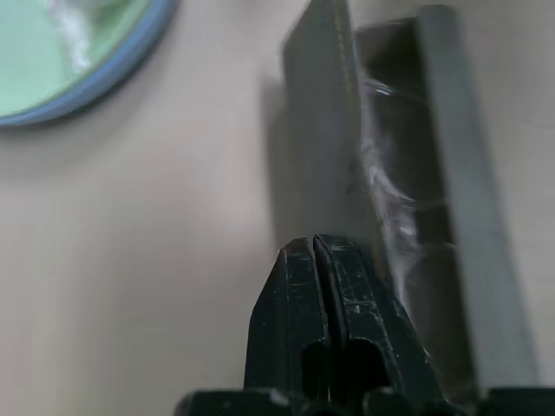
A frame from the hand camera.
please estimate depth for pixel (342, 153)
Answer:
Roughly 9.4cm from the viewpoint.
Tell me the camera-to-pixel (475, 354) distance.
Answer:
Around 8.9cm.
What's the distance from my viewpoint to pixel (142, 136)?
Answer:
Depth: 16.9cm.
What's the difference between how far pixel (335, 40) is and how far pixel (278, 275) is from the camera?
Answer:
2.5cm behind.
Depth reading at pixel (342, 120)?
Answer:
I'd estimate 9.5cm.
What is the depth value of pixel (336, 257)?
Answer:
That's 7.8cm.
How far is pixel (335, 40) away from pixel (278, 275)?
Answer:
The distance is about 7.1cm.
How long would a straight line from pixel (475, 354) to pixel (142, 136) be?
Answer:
16.1cm
